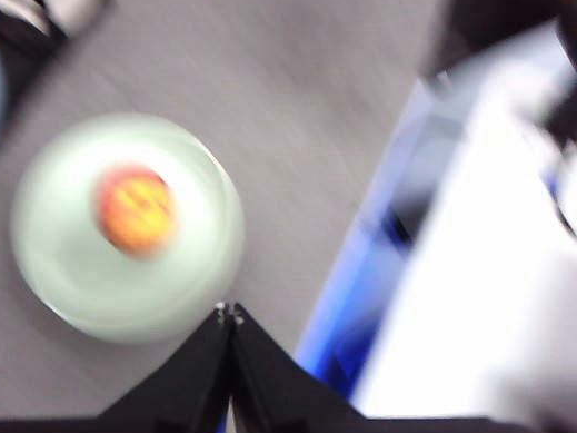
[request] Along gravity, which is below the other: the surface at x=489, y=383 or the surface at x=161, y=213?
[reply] surface at x=489, y=383
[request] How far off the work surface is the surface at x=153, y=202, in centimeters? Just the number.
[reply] 5.2
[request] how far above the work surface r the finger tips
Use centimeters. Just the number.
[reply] 31.9
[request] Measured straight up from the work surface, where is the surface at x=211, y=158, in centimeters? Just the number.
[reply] 2.0
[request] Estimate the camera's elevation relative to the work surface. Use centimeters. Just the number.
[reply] 45.3
